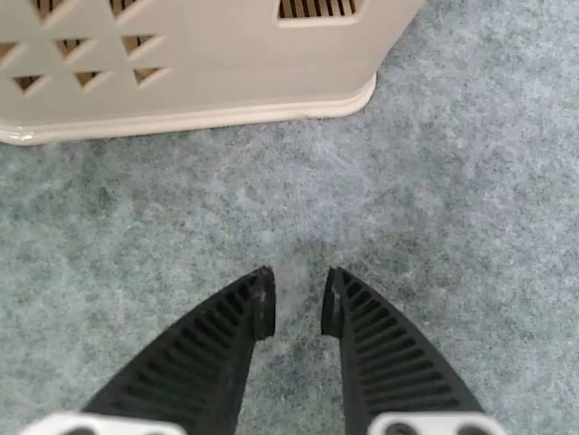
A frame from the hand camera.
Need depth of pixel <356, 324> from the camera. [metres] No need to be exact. Roughly 0.11 metres
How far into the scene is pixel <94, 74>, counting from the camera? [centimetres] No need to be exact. Roughly 13 centimetres
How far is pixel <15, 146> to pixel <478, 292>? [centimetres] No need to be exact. Roughly 17 centimetres
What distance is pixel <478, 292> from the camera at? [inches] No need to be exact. Roughly 6 inches
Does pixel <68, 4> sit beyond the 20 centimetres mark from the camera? No
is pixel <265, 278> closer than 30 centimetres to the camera Yes
